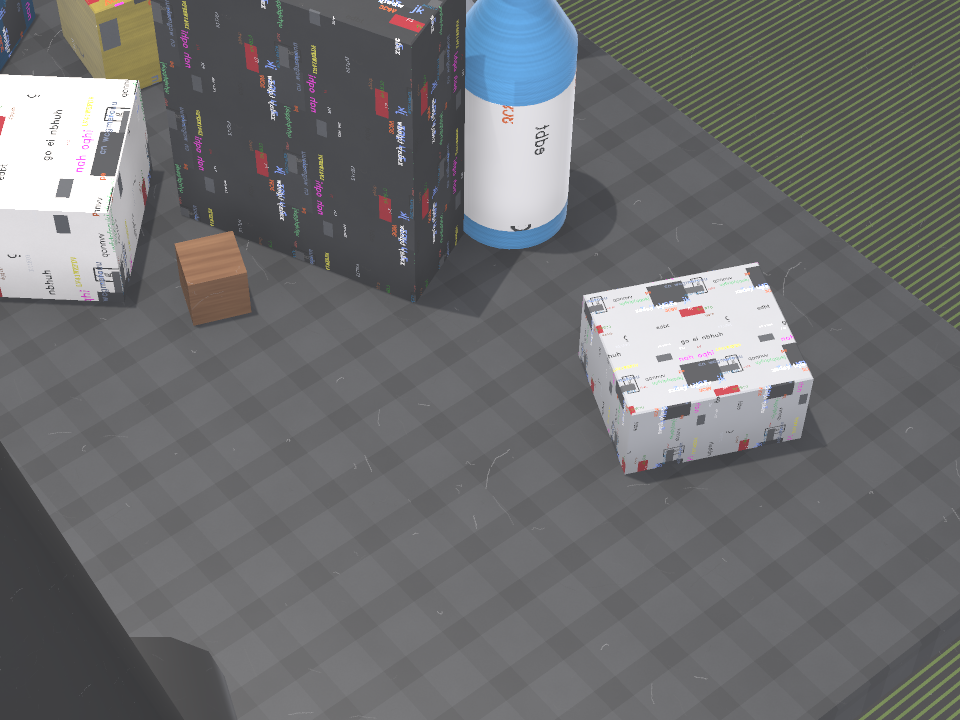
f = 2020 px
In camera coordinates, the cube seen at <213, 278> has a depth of 1106mm.
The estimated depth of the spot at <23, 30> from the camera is 1280mm.
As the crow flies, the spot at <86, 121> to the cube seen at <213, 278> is 117mm.
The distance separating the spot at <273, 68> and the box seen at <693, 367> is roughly 268mm.
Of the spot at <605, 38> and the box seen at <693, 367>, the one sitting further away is the spot at <605, 38>.
